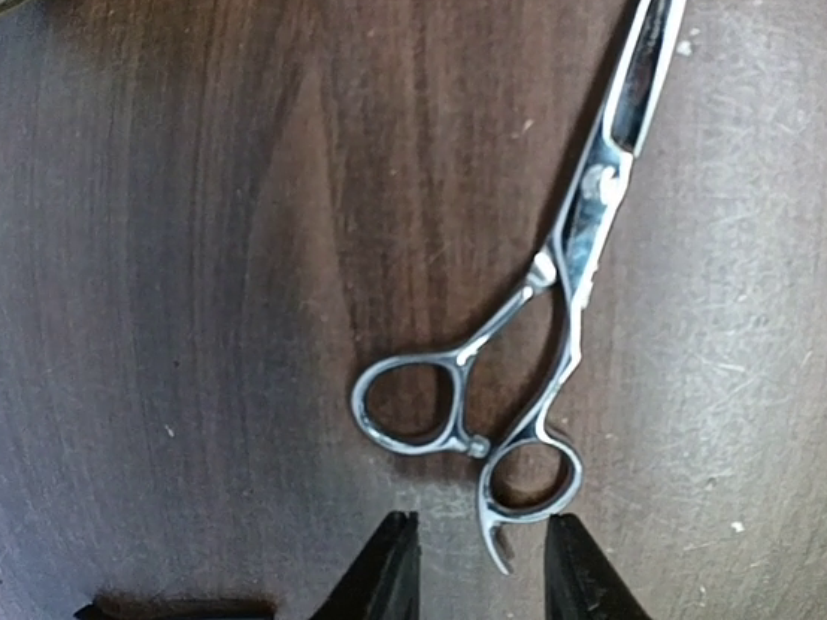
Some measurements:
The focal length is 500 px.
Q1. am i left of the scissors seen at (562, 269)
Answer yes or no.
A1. Yes

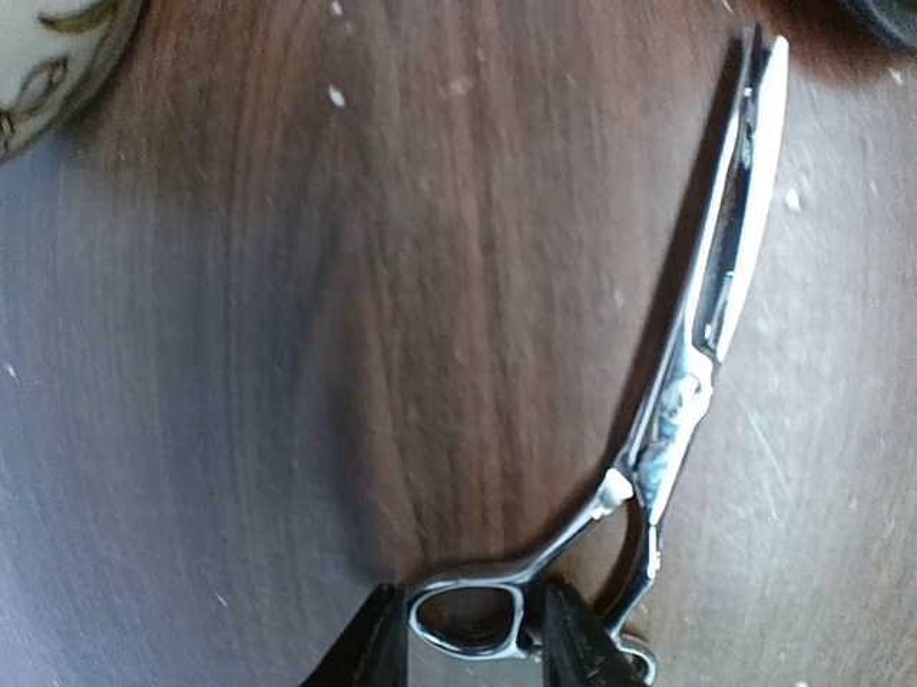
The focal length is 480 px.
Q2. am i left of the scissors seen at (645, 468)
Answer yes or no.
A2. Yes

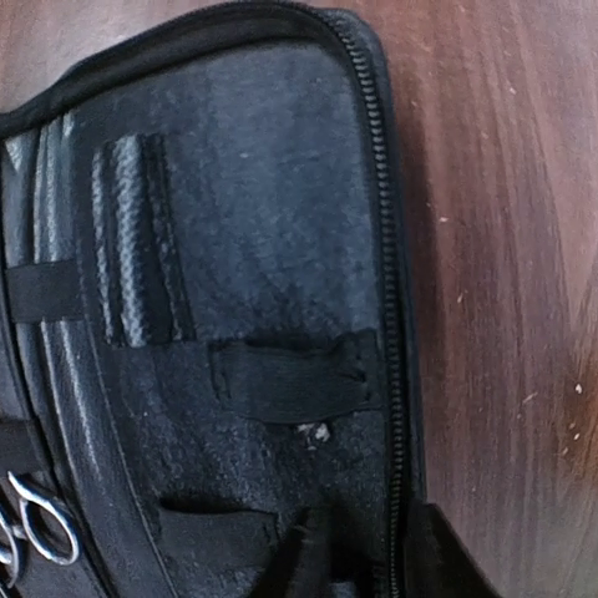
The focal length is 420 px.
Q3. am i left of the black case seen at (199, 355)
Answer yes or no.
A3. No

